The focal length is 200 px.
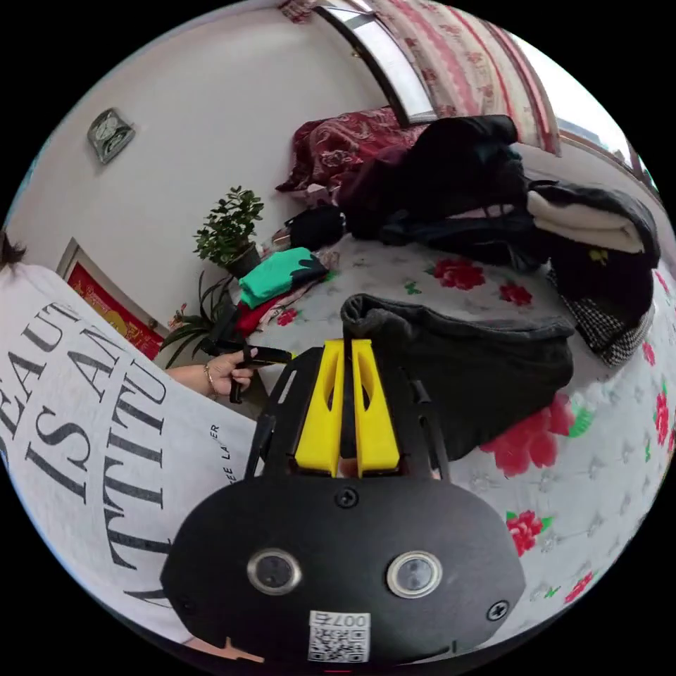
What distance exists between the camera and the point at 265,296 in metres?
0.56

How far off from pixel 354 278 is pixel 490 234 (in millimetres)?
390

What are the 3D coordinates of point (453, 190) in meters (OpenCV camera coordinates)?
(0.246, -0.331, 0.304)

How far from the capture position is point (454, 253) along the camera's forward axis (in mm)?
466

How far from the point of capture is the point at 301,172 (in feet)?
3.15

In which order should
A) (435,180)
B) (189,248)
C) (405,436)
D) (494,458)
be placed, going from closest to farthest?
1. (405,436)
2. (494,458)
3. (435,180)
4. (189,248)

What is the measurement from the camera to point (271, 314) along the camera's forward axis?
1.984ft

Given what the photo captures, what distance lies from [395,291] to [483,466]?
41.4 centimetres

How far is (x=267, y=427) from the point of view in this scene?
69 millimetres

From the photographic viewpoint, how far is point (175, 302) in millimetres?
1025

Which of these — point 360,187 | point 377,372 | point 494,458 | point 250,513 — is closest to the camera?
point 250,513

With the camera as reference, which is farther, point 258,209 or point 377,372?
point 258,209

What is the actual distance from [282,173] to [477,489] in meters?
1.61

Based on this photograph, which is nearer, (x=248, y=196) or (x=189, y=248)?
(x=248, y=196)

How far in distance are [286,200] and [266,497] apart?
1.48m

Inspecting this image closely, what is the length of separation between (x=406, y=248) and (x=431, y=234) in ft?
0.41

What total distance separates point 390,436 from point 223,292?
136.0 centimetres

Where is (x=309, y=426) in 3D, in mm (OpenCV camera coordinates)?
(-11, 30, 70)

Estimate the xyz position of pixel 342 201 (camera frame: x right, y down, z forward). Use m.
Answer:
(0.010, -0.487, 0.572)

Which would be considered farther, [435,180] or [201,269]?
[201,269]

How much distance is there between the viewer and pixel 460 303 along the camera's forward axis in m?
0.37

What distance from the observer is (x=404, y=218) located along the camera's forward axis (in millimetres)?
488

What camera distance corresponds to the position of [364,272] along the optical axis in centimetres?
57.5
